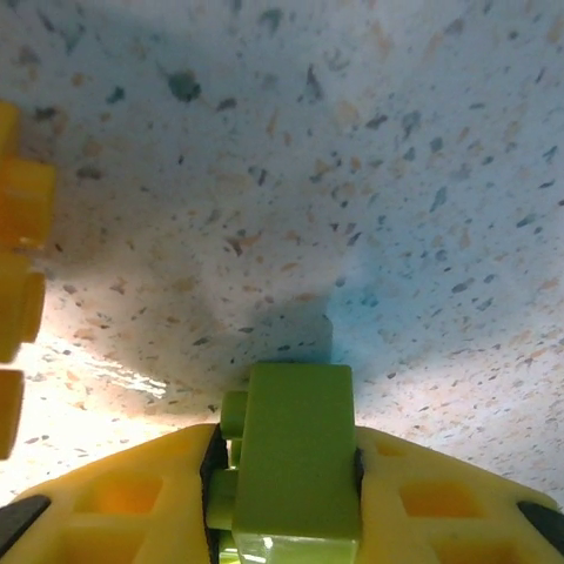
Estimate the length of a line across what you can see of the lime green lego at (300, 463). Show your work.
True size ≈ 1.9 cm
Opposite edges: (238, 467), (354, 461)
Size in the image = √((354 − 238)² + (467 − 461)²) = 116 px
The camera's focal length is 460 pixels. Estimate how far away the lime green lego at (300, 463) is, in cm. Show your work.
Distance = focal length × true size / size in the image = 460 × 1.9 / 116 = 7.5 cm
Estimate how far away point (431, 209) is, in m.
0.073
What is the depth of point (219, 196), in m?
0.063
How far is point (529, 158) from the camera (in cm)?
7.0
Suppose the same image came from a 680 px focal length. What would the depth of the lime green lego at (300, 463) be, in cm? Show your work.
Distance = focal length × true size / size in the image = 680 × 1.9 / 116 = 11.1 cm
